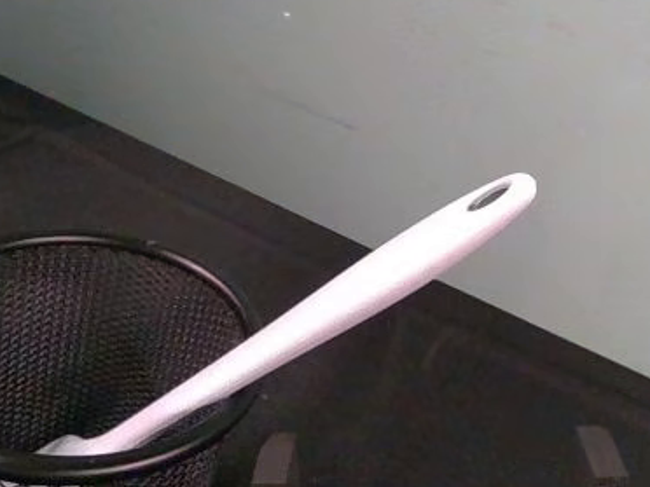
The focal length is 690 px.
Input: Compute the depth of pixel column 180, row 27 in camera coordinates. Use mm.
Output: 780 millimeters
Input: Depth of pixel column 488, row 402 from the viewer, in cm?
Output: 35.6 centimeters
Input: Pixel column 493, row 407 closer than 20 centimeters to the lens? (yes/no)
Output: No
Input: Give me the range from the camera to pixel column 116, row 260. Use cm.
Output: 21.4 centimeters
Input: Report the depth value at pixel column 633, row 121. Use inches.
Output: 24.9 inches
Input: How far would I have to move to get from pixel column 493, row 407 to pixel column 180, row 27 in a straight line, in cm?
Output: 59.4 centimeters
